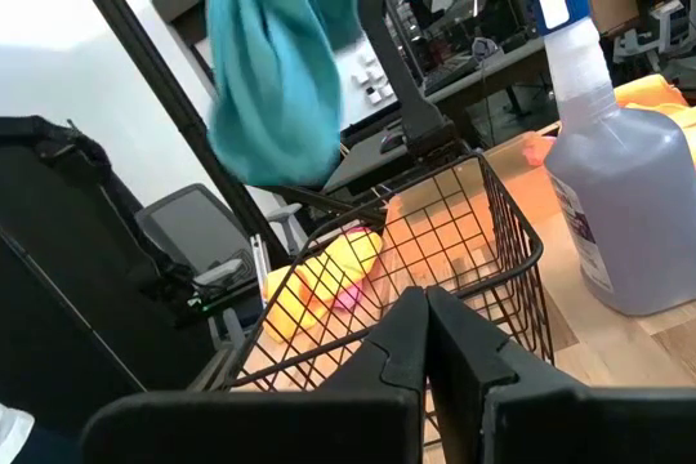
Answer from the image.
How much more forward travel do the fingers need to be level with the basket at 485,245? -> 0.401 m in the pointing direction.
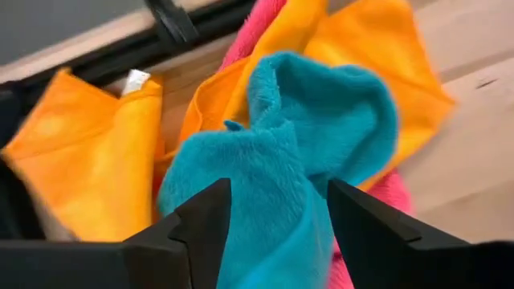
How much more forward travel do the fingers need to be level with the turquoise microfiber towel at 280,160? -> 0.034 m in the pointing direction.
